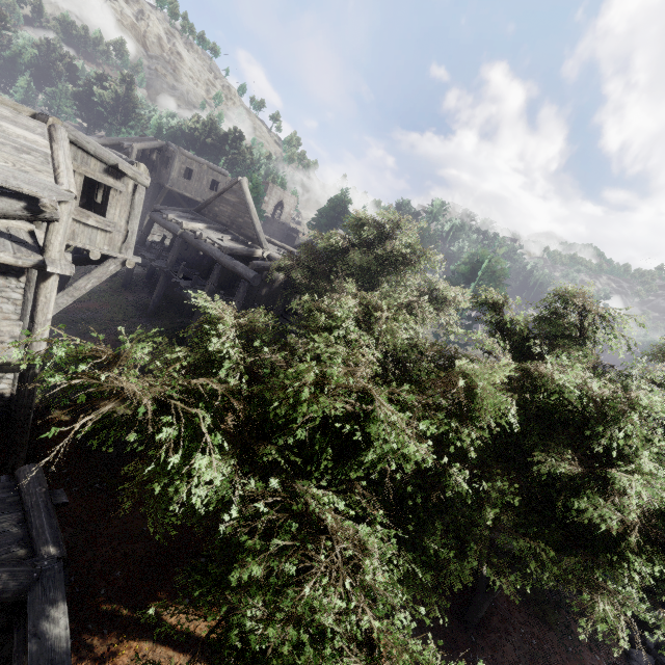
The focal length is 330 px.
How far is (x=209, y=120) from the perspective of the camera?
73.3 meters

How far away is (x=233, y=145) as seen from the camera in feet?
249

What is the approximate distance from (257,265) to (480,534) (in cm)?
1294

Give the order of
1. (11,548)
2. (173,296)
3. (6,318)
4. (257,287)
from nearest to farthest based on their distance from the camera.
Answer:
(11,548), (6,318), (257,287), (173,296)

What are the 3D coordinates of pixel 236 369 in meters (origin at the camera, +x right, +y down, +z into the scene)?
(-1.57, 0.60, 5.44)

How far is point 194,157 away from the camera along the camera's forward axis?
27.1 m

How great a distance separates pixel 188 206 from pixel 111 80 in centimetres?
4396

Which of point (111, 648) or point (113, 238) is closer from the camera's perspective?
point (111, 648)

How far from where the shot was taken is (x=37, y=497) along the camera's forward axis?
5.73 metres

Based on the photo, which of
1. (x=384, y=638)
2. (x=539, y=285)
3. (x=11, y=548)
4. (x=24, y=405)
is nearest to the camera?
(x=384, y=638)

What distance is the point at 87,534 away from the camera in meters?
8.45

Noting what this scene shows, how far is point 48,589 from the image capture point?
14.7 ft

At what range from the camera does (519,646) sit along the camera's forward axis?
8.30 metres

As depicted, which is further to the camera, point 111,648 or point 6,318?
point 6,318

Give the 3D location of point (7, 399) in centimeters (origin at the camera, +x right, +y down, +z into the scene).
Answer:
(-1034, 213, 1059)

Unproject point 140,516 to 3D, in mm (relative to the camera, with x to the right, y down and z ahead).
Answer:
(-5302, 5101, 9195)

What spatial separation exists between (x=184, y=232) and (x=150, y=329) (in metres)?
5.71

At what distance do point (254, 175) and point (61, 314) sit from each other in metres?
23.4

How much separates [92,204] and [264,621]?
16194 mm

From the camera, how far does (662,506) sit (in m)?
4.67

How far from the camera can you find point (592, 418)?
4.69m

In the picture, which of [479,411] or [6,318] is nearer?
[479,411]

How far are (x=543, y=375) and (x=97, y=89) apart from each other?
72.9 m
